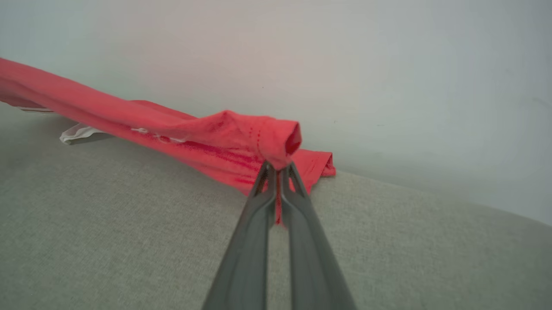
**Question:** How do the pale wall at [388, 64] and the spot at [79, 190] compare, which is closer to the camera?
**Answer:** the spot at [79, 190]

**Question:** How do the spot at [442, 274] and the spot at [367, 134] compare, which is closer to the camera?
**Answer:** the spot at [442, 274]

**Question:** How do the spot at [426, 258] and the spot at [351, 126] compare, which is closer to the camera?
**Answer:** the spot at [426, 258]

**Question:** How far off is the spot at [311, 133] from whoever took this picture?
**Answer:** approx. 40.0 centimeters

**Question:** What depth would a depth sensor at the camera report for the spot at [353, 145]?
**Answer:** approx. 39.5 centimeters

